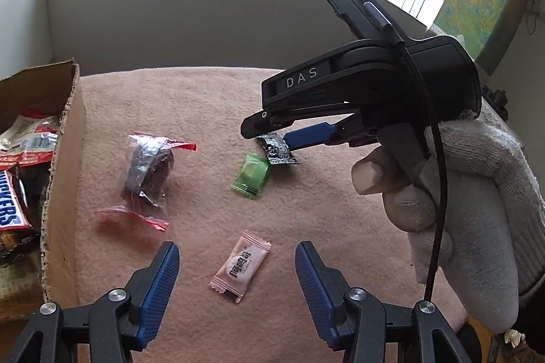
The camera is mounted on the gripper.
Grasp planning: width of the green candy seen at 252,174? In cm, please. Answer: I'd put it at 2.4 centimeters.
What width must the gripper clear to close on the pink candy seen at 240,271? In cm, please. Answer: Roughly 2.1 centimeters.
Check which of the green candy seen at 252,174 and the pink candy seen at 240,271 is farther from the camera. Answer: The green candy, by depth.
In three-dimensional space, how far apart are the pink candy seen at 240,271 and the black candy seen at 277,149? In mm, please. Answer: They're about 119 millimeters apart.
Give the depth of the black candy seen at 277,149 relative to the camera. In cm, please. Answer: 22.9 centimeters from the camera.
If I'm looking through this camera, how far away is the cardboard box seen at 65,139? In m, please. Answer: Roughly 0.131 meters from the viewpoint.
